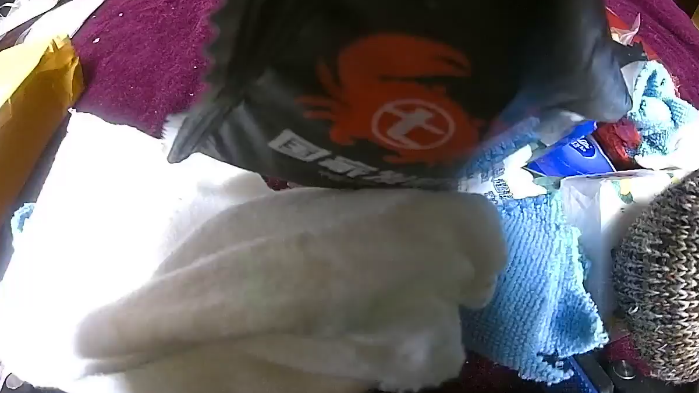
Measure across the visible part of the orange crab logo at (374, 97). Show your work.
Real span ≈ 2.2 cm
Edge pixels: (301, 96), (452, 100)
Span in pixels = √((452 - 301)² + (100 - 96)²) = 151 px
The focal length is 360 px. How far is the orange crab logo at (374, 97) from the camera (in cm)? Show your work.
Depth = focal length × real span / span in pixels = 360 × 2.2 / 151 = 5.2 cm
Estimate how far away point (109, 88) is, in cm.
17.6
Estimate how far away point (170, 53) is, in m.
0.189
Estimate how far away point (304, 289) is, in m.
0.072
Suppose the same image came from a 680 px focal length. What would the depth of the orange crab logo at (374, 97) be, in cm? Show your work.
Depth = focal length × real span / span in pixels = 680 × 2.2 / 151 = 9.9 cm
